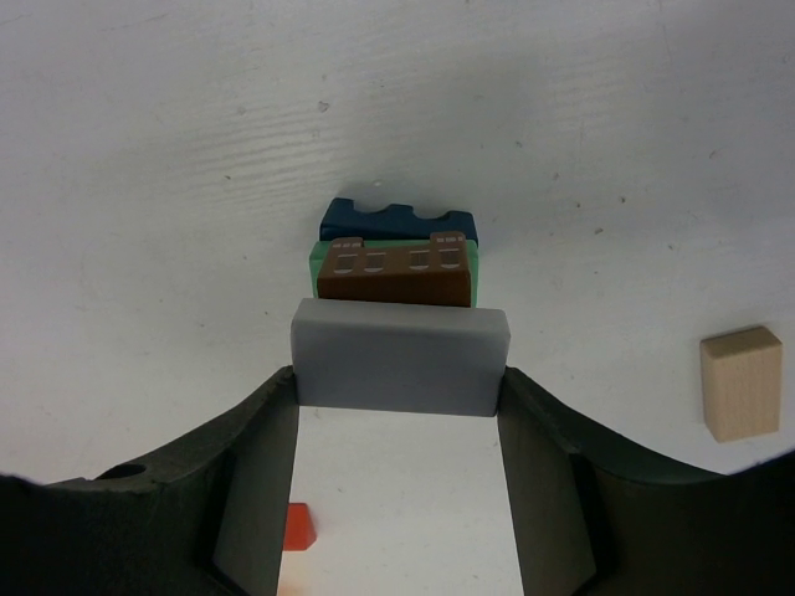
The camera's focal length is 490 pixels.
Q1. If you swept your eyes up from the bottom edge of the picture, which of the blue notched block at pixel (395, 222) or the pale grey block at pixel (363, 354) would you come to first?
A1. the pale grey block

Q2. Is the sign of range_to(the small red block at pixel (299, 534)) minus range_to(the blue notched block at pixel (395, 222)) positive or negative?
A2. positive

